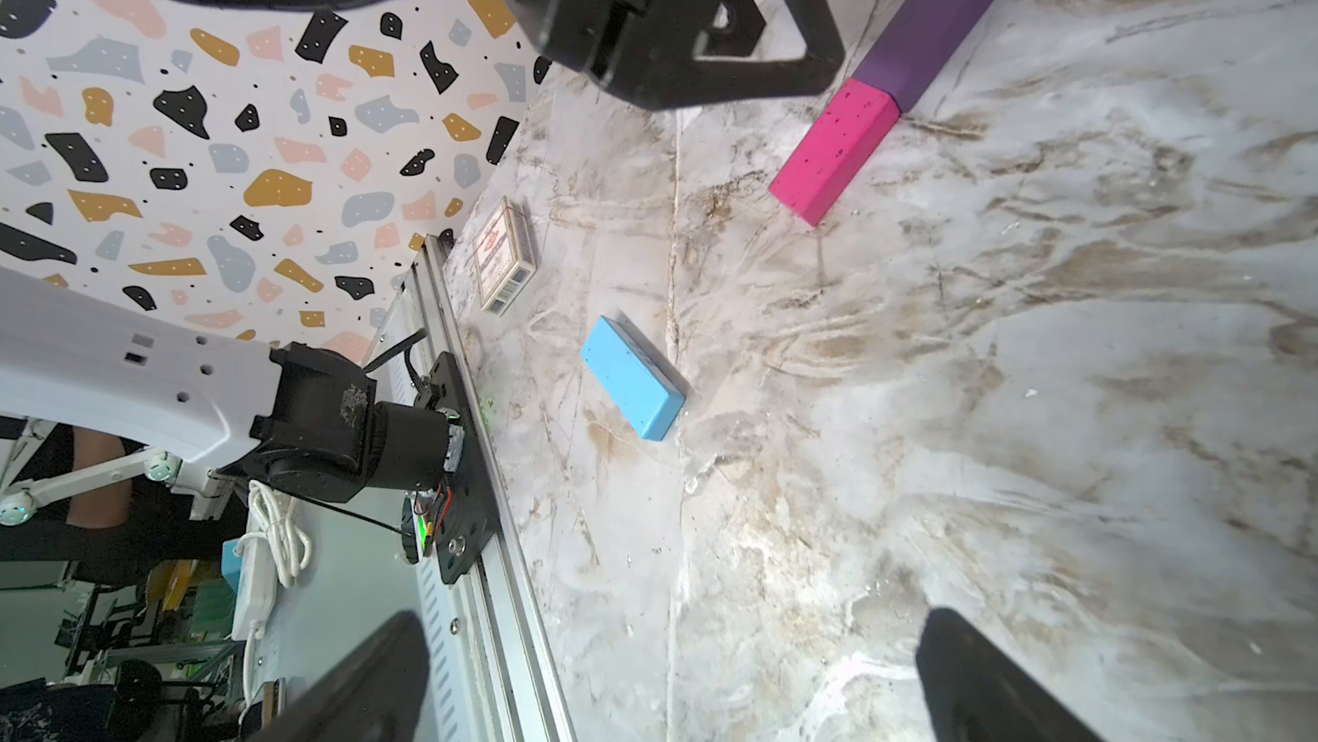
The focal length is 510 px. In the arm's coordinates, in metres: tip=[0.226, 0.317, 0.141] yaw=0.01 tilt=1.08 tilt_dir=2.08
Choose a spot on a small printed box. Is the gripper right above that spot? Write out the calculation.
Small printed box: at (504, 256)
Spot straight below the gripper: (914, 618)
Gap right in the image ~ -0.283 m
Gap up in the image ~ 0.250 m
Image right, in the arm's axes = (cos(yaw), sin(yaw)) = (cos(0.01), sin(0.01)) = (1.000, 0.010)
Image up, in the arm's axes = (-sin(yaw), cos(yaw)) = (-0.010, 1.000)
Move = gap right * image right + gap up * image up = -0.283 * (1.000, 0.010) + 0.250 * (-0.010, 1.000) = (-0.285, 0.247) m
Target = tip + move = (0.226, 0.317) + (-0.285, 0.247) = (-0.059, 0.564) m
Distance to move = sqrt((-0.285)**2 + 0.247**2) = 0.377 m
Lined up (within 0.02 m)? 0.377 >= 0.02, so no
